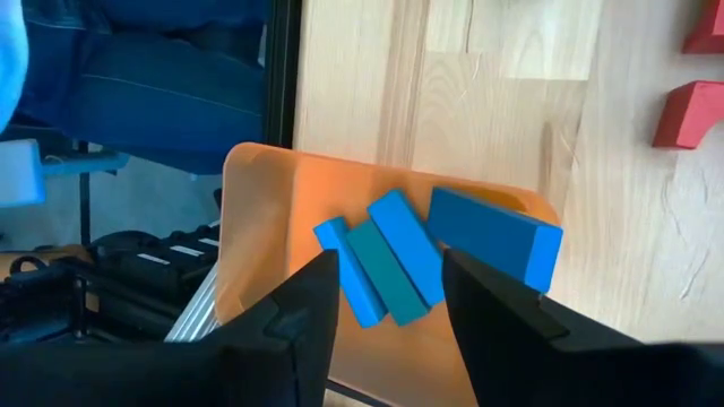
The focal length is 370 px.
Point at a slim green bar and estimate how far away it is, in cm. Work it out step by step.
Pixel: (403, 301)
Edges: (357, 227), (414, 319)
Span in the image = √((414 - 357)² + (319 - 227)²) = 108 px
True span ≈ 7.0 cm
Distance from the camera = focal length × true span / span in the image = 370 × 7.0 / 108 = 24.0 cm
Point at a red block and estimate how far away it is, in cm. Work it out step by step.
Pixel: (692, 113)
Edges: (688, 84), (688, 148)
Span in the image = 148 - 84 = 64 px
True span ≈ 3.0 cm
Distance from the camera = focal length × true span / span in the image = 370 × 3.0 / 64 = 17.3 cm
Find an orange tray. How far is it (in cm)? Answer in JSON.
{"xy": [290, 188], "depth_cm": 28.1}
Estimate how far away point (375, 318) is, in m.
0.243
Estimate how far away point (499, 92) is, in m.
0.217
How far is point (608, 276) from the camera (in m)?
0.206
